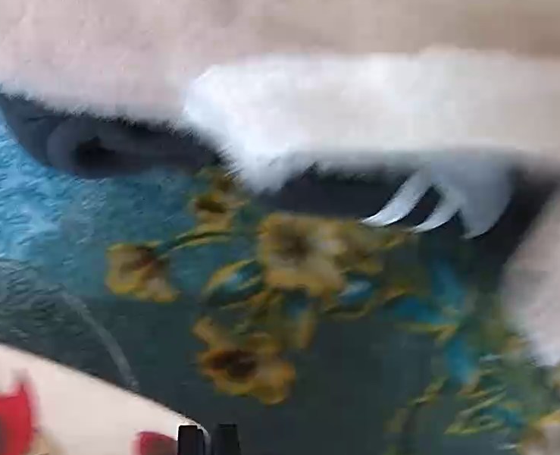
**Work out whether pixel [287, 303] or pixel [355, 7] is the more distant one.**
pixel [287, 303]

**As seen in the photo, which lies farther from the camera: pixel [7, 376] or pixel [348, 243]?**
pixel [348, 243]

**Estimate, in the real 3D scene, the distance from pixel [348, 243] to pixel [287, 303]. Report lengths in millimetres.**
40

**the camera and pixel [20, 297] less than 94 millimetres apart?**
no

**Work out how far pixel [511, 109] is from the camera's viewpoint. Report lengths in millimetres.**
112

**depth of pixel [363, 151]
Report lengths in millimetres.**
123

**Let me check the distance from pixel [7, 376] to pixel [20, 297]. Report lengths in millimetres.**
32

